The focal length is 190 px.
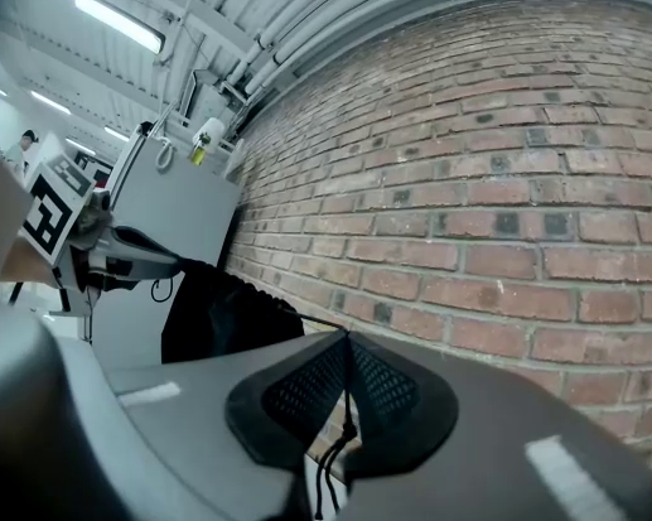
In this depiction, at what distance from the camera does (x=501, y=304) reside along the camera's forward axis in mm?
207

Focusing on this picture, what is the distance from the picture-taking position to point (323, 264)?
469 mm

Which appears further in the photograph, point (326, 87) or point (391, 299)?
point (326, 87)

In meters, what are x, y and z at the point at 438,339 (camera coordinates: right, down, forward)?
(0.174, 0.131, 0.262)

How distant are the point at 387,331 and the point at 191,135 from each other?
162.4 cm

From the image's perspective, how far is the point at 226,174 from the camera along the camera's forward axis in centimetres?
125.7

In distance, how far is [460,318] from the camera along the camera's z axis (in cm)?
24.5

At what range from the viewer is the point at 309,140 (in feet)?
2.23

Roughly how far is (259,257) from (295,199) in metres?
0.26

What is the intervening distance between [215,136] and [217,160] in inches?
17.37

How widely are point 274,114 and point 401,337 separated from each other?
1.63 meters

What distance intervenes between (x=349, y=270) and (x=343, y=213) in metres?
0.15

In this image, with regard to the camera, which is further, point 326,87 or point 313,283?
point 326,87

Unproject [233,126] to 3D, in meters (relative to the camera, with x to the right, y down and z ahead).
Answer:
(-1.066, -1.444, 1.735)

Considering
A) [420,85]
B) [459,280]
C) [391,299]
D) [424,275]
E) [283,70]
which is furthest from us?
[283,70]

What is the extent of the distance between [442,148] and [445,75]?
0.28 metres

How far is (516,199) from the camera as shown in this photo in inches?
8.07

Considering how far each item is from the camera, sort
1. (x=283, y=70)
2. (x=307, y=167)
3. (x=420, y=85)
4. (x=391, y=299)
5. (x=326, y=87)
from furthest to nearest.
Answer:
(x=283, y=70)
(x=326, y=87)
(x=307, y=167)
(x=420, y=85)
(x=391, y=299)

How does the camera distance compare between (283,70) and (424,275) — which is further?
(283,70)

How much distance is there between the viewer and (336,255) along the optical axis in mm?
446

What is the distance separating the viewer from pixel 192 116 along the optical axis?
170.8 centimetres

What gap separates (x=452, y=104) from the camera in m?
0.30

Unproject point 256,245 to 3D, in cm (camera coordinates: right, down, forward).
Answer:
(-27.8, -5.7, 74.7)
